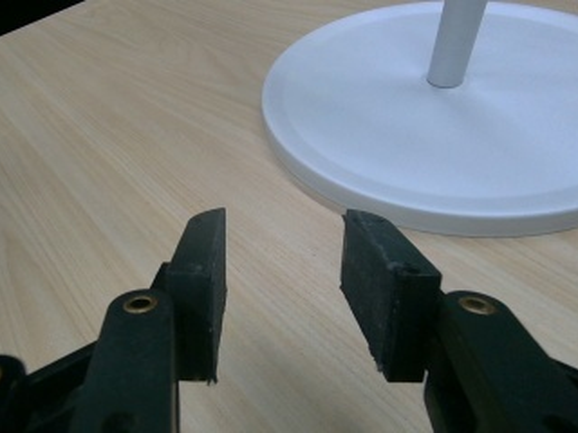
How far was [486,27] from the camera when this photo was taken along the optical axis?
264 mm

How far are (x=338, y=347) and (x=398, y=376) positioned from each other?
0.066 m

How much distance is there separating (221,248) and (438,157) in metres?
0.135

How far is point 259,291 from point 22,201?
0.496 ft

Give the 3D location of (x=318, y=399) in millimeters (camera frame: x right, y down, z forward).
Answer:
(10, 61, 132)

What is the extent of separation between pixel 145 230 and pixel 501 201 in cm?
15.8

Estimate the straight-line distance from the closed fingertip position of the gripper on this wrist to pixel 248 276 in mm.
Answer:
58

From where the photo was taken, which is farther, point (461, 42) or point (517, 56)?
point (517, 56)

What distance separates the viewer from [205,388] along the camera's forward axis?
0.445 feet

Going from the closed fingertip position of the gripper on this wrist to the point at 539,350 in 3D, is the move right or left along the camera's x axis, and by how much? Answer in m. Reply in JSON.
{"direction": "right", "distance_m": 0.038}

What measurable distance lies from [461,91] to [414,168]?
0.069 m

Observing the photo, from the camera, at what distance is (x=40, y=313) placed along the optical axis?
0.523ft

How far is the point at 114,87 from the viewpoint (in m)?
0.283

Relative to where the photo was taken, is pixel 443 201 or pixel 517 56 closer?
pixel 443 201

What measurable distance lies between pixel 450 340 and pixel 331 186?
0.398 ft

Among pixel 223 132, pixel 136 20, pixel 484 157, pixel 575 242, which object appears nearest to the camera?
pixel 575 242

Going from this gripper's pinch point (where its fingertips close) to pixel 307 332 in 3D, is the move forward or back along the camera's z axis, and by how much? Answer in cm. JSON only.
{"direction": "forward", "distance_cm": 3.4}

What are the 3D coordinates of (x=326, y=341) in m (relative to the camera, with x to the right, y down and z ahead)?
(0.013, 0.046, 0.145)

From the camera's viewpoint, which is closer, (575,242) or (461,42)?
(575,242)

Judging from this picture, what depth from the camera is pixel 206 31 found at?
0.331 m

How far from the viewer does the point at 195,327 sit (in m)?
0.073

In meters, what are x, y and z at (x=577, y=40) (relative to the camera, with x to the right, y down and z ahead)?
(0.167, -0.103, 0.244)

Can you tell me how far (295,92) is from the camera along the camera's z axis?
23.4 cm

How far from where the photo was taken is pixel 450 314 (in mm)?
68

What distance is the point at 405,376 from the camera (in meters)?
0.079

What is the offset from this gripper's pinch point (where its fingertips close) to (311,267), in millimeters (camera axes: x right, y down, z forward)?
(11, 15, 53)

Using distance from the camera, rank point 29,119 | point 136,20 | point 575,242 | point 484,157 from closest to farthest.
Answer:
point 575,242 < point 484,157 < point 29,119 < point 136,20
